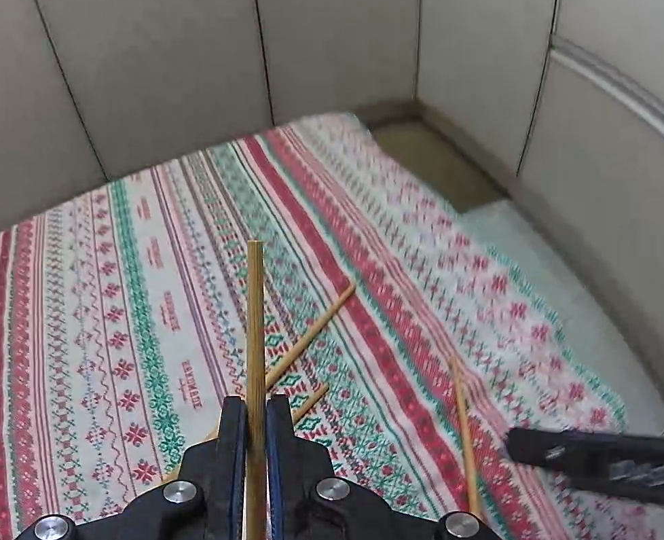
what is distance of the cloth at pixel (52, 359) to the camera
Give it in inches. 11.2
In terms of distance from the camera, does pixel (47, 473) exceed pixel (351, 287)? no
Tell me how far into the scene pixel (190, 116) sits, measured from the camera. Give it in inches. 32.6
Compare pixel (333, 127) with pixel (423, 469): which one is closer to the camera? pixel (423, 469)
